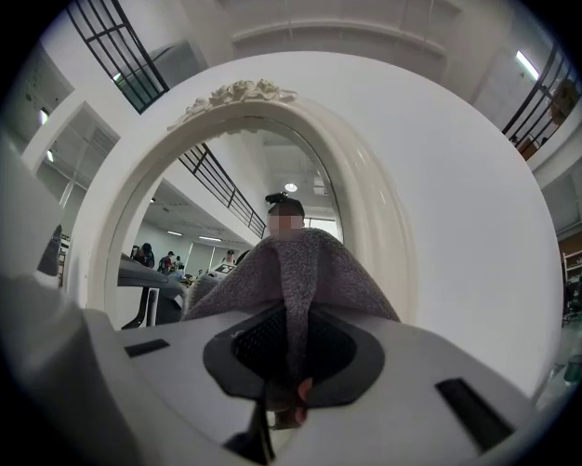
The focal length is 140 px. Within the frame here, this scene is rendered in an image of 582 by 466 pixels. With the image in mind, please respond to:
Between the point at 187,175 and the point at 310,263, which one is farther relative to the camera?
the point at 187,175

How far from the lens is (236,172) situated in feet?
12.503

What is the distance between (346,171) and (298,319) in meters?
0.123

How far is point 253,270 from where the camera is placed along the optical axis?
10.2cm

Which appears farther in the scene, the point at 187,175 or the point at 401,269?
the point at 187,175

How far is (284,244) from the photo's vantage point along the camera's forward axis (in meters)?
0.103

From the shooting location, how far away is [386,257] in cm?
8.0

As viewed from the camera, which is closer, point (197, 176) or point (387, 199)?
point (387, 199)

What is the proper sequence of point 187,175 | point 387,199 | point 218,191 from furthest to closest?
point 218,191 → point 187,175 → point 387,199

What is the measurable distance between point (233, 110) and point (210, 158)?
11.459ft

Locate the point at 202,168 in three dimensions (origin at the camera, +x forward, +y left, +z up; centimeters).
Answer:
(268.6, 197.5, 141.6)

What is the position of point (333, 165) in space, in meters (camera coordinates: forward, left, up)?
(0.123, -0.040, 0.065)

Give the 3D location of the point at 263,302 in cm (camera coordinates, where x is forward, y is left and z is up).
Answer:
(9.7, 2.0, -5.1)

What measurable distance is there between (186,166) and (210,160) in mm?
732

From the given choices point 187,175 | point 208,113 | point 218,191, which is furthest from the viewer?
point 218,191

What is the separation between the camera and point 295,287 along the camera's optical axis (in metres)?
0.095

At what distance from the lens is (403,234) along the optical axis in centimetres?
8.3

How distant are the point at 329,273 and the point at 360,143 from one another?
0.128 meters

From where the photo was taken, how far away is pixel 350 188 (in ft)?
0.339

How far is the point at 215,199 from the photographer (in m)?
3.251

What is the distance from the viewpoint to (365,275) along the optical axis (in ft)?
0.292

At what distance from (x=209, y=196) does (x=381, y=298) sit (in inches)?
145.06
